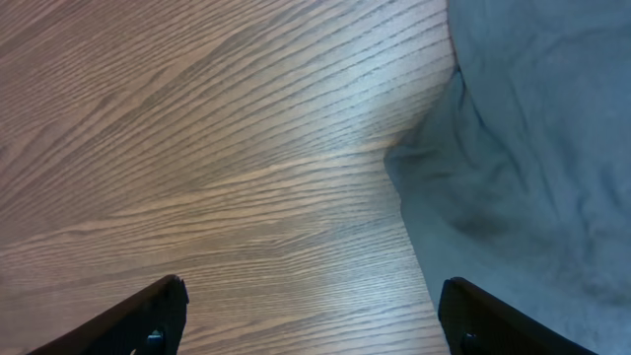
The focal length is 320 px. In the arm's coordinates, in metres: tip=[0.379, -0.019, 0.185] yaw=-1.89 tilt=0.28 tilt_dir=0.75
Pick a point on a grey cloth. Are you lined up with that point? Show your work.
Grey cloth: pixel (509, 168)
Spot straight below the gripper: (368, 153)
Gap right in the image ≈ 0.103 m
Gap up in the image ≈ -0.001 m
Image right, in the arm's axes = (cos(yaw), sin(yaw)) = (cos(-1.89), sin(-1.89)) = (-0.314, -0.949)
Image up, in the arm's axes = (-sin(yaw), cos(yaw)) = (0.949, -0.314)
Move = gap right * image right + gap up * image up = 0.103 * (-0.314, -0.949) + (-0.001) * (0.949, -0.314) = (-0.033, -0.097) m
New position = tip + move = (0.379, -0.019) + (-0.033, -0.097) = (0.346, -0.116) m
Length of the move = sqrt((-0.033)^2 + (-0.097)^2) = 0.102 m
Lined up (within 0.02 m)? 0.102 >= 0.02, so no
